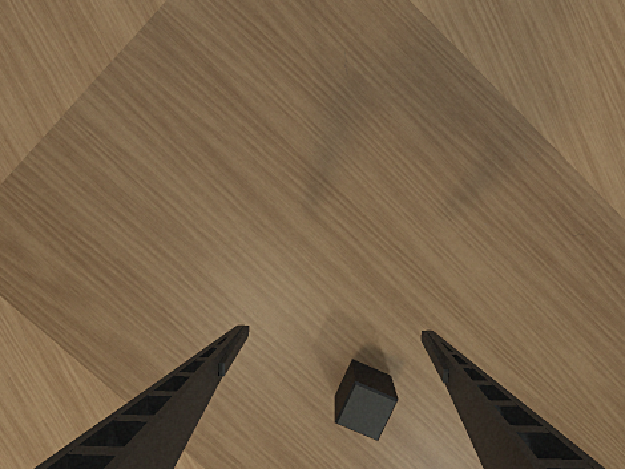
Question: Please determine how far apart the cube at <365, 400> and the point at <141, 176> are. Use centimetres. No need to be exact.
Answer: 23 cm.

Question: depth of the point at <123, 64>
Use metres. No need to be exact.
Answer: 0.26 m.

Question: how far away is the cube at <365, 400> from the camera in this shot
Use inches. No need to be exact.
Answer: 10 in.

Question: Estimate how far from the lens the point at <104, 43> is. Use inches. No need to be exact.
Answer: 10 in.

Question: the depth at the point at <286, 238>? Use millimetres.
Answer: 269 mm.

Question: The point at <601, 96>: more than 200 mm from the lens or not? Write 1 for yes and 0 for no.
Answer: 1

